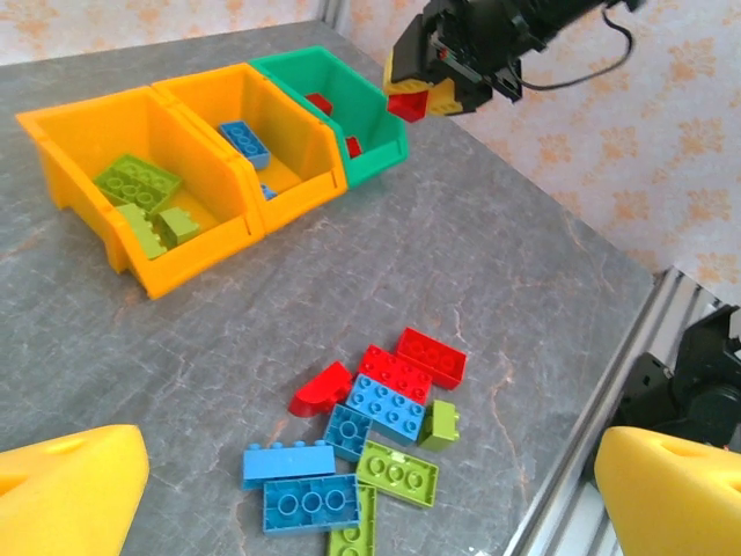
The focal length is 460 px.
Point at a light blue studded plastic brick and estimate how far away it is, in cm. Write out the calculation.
Pixel: (397, 417)
Edges: (351, 393), (419, 429)
Span in the image = √((419 - 351)² + (429 - 393)²) = 77 px
Physical span ≈ 6.3 cm
Distance from the camera = focal length × physical span / span in the image = 460 × 6.3 / 77 = 37.6 cm
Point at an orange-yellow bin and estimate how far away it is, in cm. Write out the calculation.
Pixel: (81, 138)
Edges: (76, 213), (206, 139)
Span in the image = √((206 - 76)² + (213 - 139)²) = 150 px
Physical span ≈ 13.3 cm
Distance from the camera = focal length × physical span / span in the image = 460 × 13.3 / 150 = 40.8 cm
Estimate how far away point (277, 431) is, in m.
0.36
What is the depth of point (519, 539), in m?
0.36
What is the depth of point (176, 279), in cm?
37.4
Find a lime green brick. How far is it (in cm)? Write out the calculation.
Pixel: (438, 433)
Edges: (435, 451), (448, 402)
Span in the image = √((448 - 435)² + (451 - 402)²) = 51 px
Physical span ≈ 4.2 cm
Distance from the camera = focal length × physical span / span in the image = 460 × 4.2 / 51 = 37.9 cm
